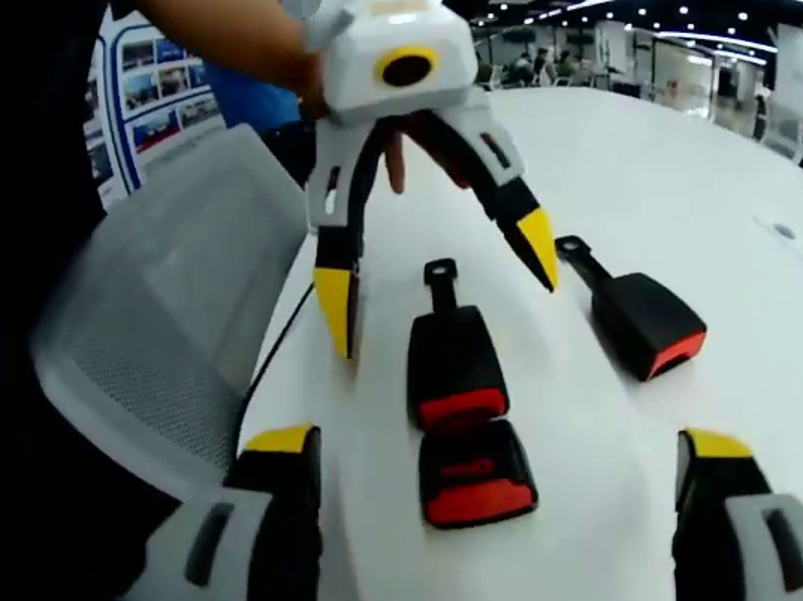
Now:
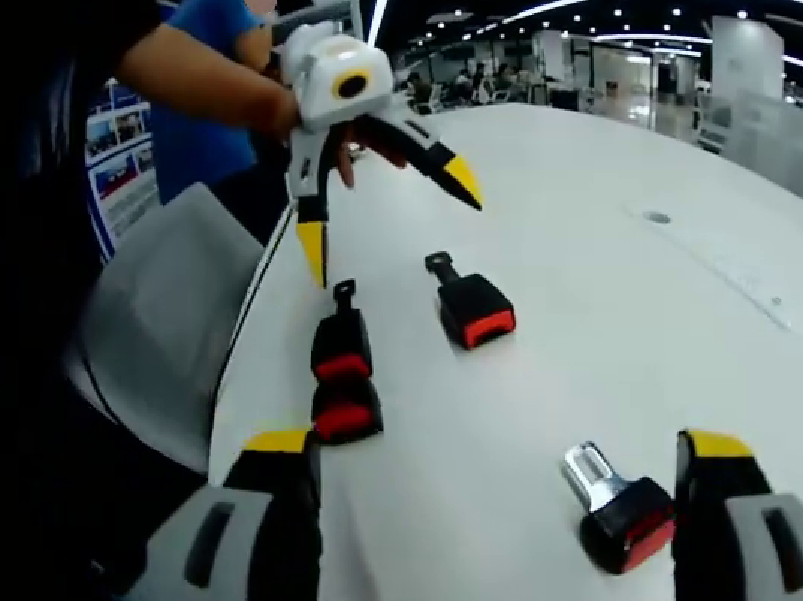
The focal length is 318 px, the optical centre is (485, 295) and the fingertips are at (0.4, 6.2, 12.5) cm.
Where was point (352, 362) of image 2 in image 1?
[487, 400]
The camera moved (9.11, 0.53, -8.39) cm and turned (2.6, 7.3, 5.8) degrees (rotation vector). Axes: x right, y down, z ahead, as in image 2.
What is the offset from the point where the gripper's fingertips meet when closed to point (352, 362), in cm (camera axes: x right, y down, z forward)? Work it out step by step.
Same point in image 1: (487, 400)
Lens distortion: too large to triangulate
Depth by eye ~ 23.0 cm
Right of the camera ~ -10.5 cm
Down from the camera ~ 5.3 cm
From the fingertips = (right, down, depth) - fingertips = (-10.5, 5.3, 23.0) - (0.4, 6.2, 12.5) = (-10.9, -0.9, 10.5) cm
Between the fingers? no
